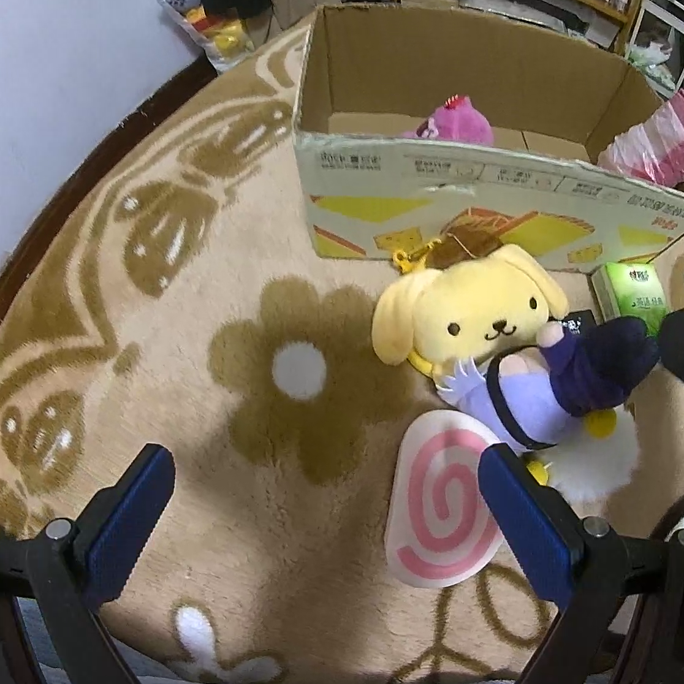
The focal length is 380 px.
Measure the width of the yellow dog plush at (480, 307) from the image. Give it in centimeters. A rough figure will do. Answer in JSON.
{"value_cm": 5}
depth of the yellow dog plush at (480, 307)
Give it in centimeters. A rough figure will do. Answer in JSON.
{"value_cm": 18}
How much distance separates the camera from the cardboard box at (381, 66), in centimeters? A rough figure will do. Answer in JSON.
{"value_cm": 22}
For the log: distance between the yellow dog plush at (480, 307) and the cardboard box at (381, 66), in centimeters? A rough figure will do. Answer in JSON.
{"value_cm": 19}
